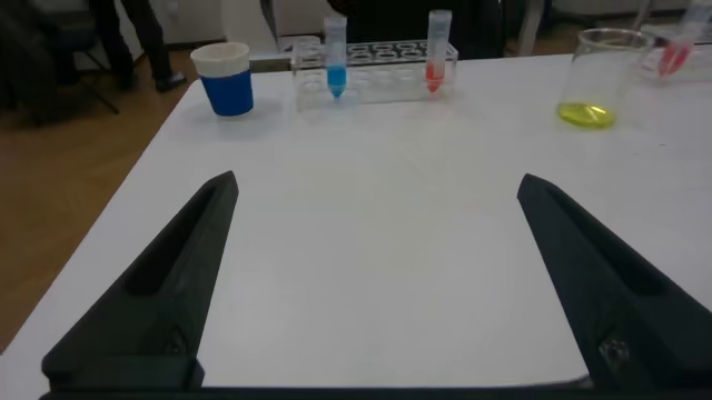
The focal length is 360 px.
how long is the thing, the cup at (234, 99)
Roughly is fine. Tell me briefly.
Probably 106 millimeters.

what is distance of the cup at (234, 99) to the camera
Roughly is fine. Answer in a sentence.
The camera is 508 millimeters from the cup at (234, 99).

Estimate the cup at (234, 99)'s real width, not how big it looks in the image. Roughly is fine. Answer in a sentence.
It's about 64 millimeters across.

